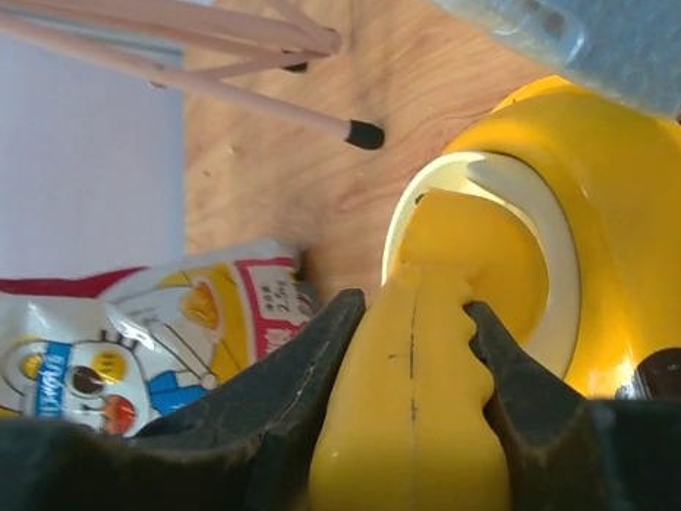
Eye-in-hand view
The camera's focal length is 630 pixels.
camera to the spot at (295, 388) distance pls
9 centimetres.
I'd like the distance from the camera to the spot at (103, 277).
49 centimetres.
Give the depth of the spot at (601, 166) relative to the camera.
24 centimetres.
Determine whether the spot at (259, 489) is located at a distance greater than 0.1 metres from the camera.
No.
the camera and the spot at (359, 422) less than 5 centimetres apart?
No.
